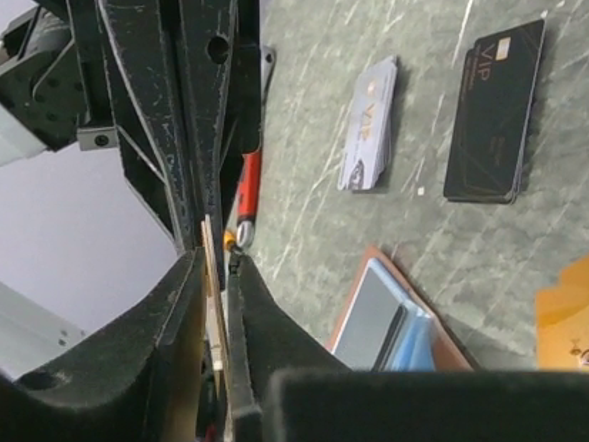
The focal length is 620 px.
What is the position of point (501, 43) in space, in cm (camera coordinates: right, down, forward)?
(10.7, -9.3, 32.8)

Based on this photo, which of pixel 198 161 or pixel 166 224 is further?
pixel 166 224

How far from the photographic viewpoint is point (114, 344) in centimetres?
8.6

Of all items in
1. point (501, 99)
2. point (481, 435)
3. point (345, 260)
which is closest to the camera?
point (481, 435)

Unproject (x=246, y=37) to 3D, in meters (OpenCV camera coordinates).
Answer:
(-0.020, -0.073, 0.244)

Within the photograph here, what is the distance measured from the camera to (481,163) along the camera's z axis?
0.326m

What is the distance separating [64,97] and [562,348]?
0.261 m

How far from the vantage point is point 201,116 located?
20.6 centimetres

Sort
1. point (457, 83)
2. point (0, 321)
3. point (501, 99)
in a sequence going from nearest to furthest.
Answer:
point (501, 99) → point (457, 83) → point (0, 321)

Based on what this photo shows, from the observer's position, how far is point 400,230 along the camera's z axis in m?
0.401

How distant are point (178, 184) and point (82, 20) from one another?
74mm

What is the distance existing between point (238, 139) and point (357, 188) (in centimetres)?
19.8

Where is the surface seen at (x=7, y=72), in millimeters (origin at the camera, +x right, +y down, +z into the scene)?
(-150, -78, 307)

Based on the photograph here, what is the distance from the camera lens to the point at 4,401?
32 mm

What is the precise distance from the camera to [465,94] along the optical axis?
1.144 feet

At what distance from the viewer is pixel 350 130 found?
0.476 metres

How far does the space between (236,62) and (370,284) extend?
0.671ft

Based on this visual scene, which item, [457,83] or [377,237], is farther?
[377,237]

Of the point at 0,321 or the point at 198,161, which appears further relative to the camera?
the point at 0,321

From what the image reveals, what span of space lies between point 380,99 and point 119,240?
55.9 cm

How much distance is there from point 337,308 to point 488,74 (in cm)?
20.4

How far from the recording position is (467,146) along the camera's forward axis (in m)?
0.341

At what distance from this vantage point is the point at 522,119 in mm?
303
